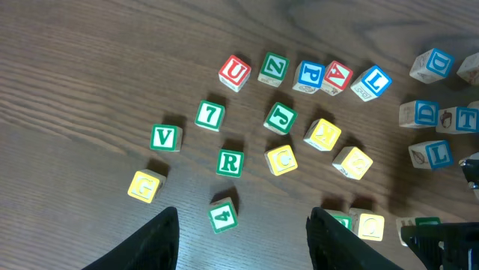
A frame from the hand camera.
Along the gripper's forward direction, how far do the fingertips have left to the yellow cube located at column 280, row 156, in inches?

Approximately 7.1 inches.

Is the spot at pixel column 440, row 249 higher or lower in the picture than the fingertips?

In the picture, the spot at pixel column 440, row 249 appears lower than the fingertips.

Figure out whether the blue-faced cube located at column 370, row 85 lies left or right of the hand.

Right, as far as I can tell.

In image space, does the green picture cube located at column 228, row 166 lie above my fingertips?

Yes.

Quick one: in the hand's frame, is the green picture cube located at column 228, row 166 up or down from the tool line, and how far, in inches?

In the gripper's frame, the vertical correction needed to align with the green picture cube located at column 228, row 166 is 3.5 inches down.

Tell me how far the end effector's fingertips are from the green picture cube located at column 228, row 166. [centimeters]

Around 19.4 centimeters to the green picture cube located at column 228, row 166.

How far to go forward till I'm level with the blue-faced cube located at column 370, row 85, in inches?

Around 8.9 inches to go.

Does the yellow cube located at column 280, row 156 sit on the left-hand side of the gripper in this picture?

no

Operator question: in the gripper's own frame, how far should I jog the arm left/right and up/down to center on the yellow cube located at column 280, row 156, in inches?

In the tool frame, pointing the fingers straight at the yellow cube located at column 280, row 156 calls for a shift of 1.8 inches right and 3.1 inches down.

